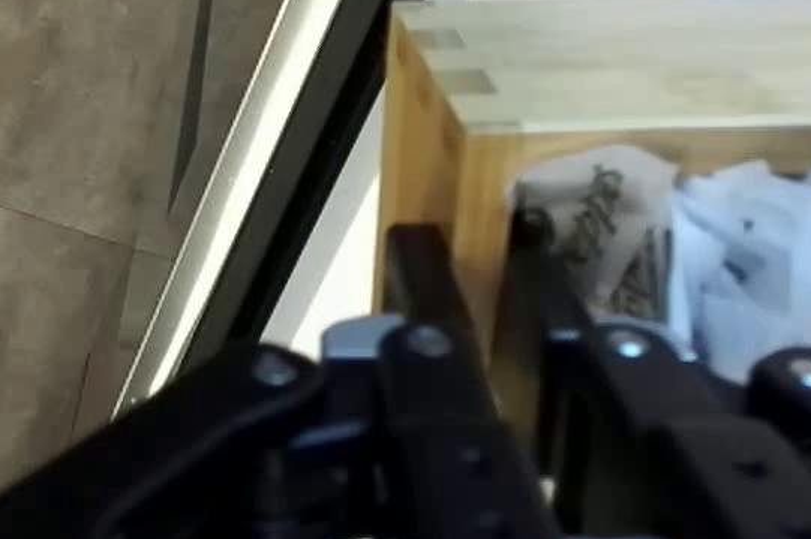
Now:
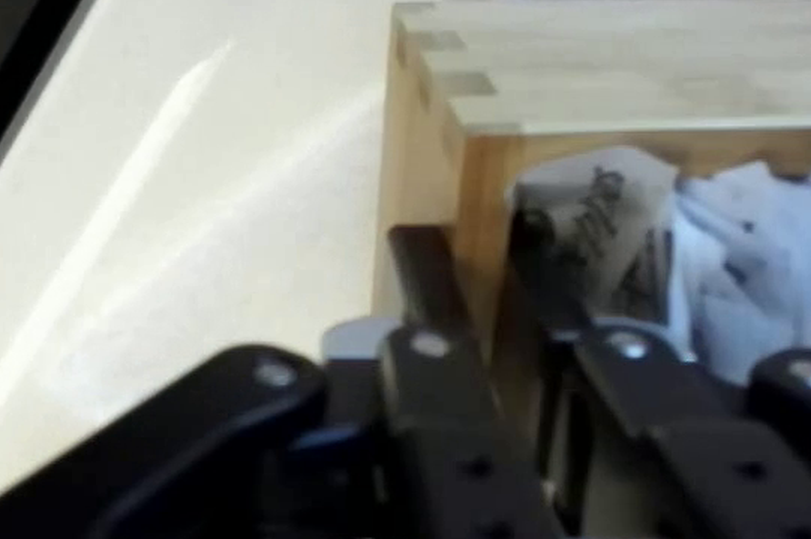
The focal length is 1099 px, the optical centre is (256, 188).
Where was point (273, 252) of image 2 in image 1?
hidden
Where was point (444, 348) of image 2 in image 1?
on the gripper
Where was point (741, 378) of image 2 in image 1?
moved
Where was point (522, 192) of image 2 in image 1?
moved
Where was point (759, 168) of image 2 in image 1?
moved
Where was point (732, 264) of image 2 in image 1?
moved
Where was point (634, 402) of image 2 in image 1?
on the gripper
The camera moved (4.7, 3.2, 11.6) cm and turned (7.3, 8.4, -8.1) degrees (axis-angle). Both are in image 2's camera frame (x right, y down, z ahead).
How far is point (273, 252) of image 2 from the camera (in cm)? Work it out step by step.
In image 1: hidden, so can't triangulate
Depth by eye ≈ 24.4 cm
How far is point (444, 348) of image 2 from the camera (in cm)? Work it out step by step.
In image 1: it moves with the camera, so can't triangulate
Depth by eye ≈ 12.7 cm
